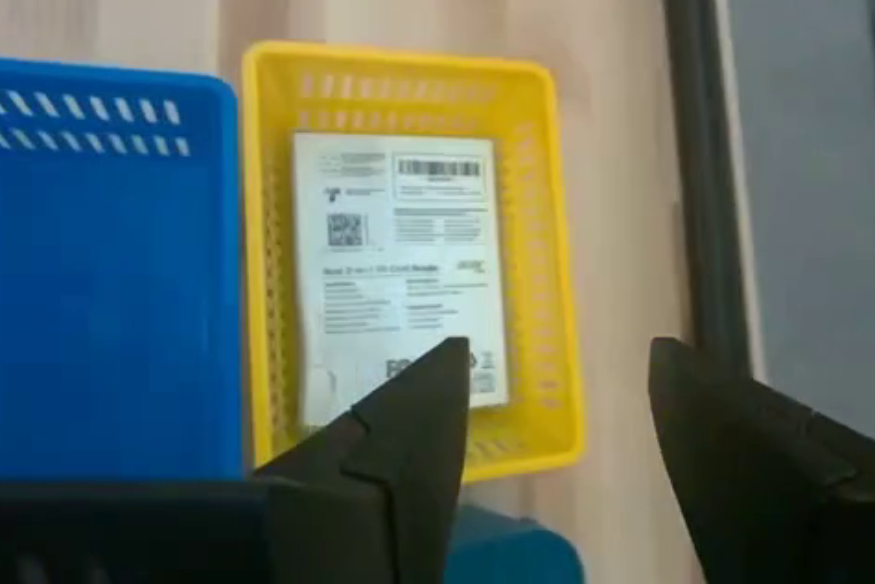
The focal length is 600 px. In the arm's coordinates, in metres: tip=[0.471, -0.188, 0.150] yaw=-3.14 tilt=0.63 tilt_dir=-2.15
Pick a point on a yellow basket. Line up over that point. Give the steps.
Yellow basket: at (321, 87)
Spot straight below the gripper: (391, 352)
Offset right in the picture ≈ -0.038 m
Offset up in the picture ≈ 0.095 m
Picture right, in the arm's axes = (cos(yaw), sin(yaw)) = (cos(-3.14), sin(-3.14)) = (-1.000, -0.002)
Picture up, in the arm's axes = (-sin(yaw), cos(yaw)) = (0.002, -1.000)
Move = offset right * picture right + offset up * picture up = -0.038 * (-1.000, -0.002) + 0.095 * (0.002, -1.000) = (0.038, -0.095) m
New position = tip + move = (0.471, -0.188) + (0.038, -0.095) = (0.509, -0.283) m
Distance to move = sqrt(0.038^2 + (-0.095)^2) = 0.102 m
Lined up to begin with (within 0.02 m)? 0.102 >= 0.02, so no
